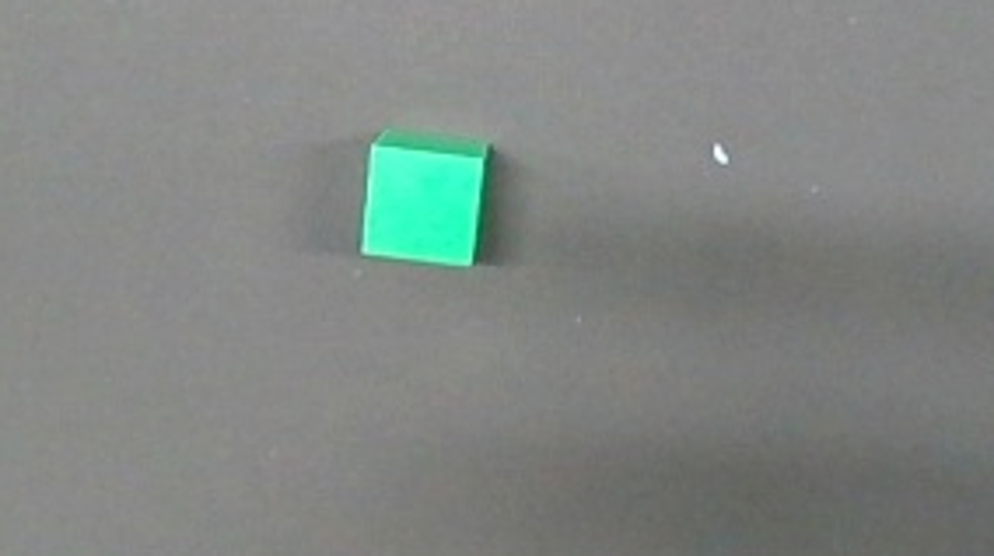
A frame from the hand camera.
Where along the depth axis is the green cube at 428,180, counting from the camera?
Around 42.7 centimeters
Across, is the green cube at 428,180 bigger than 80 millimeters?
No
